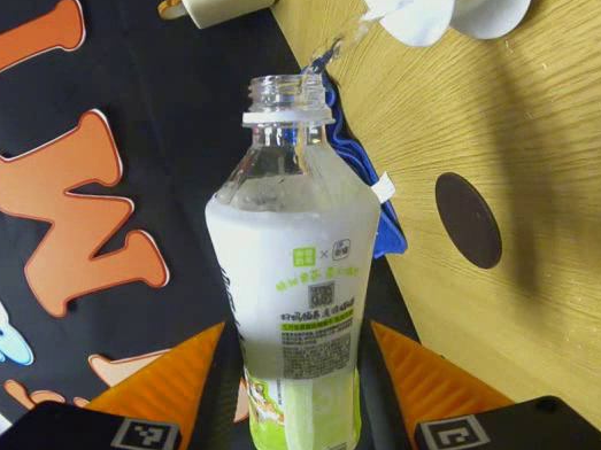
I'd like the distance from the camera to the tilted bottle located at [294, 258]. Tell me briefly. Depth: 0.102 m.
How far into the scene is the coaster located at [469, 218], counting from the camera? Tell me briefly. It's about 0.303 m away.
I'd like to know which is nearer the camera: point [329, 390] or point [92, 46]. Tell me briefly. It looks like point [329, 390] is nearer.
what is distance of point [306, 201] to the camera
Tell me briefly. About 0.101 m.
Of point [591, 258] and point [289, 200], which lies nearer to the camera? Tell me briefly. Should be point [289, 200].
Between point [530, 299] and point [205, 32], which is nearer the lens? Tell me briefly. Point [530, 299] is closest.
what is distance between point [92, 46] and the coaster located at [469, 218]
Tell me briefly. Best guess: 0.693 m.
